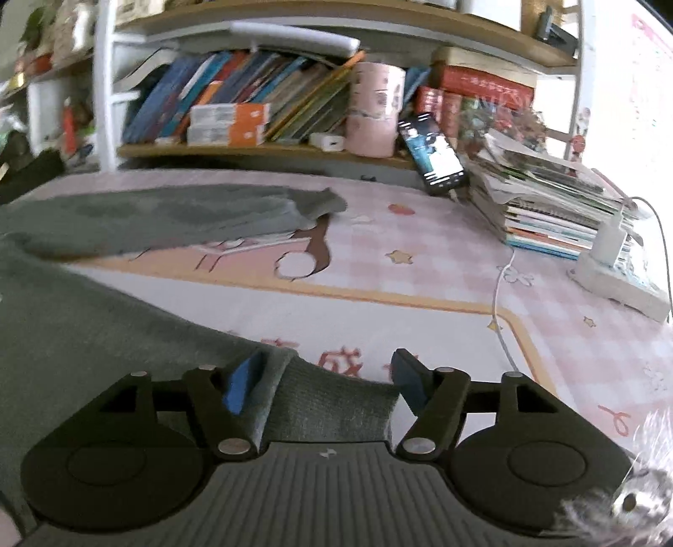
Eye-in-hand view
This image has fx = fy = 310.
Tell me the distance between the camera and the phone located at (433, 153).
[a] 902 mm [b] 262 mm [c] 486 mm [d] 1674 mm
c
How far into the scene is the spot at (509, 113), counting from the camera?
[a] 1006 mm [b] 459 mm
b
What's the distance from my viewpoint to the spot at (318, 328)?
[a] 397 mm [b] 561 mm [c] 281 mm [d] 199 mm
d
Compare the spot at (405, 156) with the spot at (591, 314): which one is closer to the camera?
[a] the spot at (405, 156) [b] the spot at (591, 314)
b
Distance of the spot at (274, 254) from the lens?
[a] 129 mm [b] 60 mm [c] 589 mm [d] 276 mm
d
